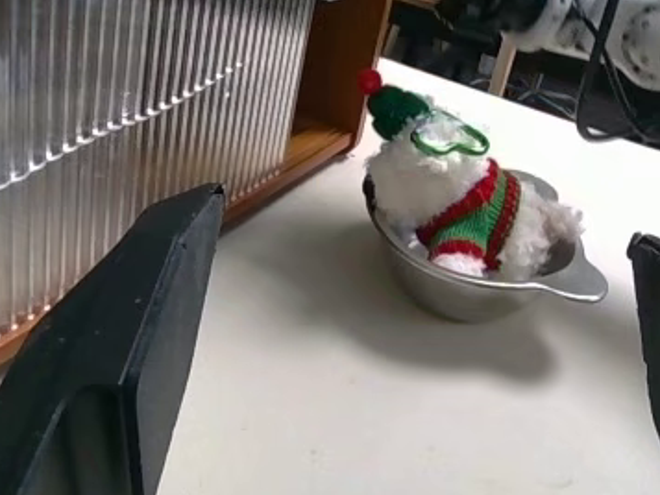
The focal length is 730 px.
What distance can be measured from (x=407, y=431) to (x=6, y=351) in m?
0.159

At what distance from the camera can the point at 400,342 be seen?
0.358m

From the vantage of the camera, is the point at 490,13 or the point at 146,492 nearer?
the point at 146,492

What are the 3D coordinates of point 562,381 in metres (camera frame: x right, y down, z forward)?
(0.114, 0.066, 0.355)

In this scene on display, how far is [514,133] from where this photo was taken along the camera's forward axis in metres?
0.637

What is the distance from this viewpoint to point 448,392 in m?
0.335

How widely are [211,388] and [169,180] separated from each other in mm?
94

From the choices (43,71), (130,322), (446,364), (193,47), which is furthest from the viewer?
(446,364)

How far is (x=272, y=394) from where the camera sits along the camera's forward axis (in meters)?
0.315

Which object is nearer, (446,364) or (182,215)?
(182,215)

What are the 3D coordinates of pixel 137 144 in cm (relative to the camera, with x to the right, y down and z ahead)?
(-7.8, -4.2, 29.9)

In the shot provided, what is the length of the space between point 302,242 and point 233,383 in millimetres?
119

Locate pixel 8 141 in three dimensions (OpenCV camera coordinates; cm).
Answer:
(-10.5, -3.5, 24.3)

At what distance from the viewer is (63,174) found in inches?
10.64

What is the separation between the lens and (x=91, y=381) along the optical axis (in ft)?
0.230

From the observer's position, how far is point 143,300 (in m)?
0.078

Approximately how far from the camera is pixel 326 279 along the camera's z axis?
391 millimetres

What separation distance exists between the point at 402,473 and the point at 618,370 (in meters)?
0.145

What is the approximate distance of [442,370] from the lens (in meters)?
0.347

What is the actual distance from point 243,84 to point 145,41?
0.263 ft

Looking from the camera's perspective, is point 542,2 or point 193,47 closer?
point 193,47

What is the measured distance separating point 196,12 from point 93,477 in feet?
0.830

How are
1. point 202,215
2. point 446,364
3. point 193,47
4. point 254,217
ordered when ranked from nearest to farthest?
1. point 202,215
2. point 193,47
3. point 446,364
4. point 254,217
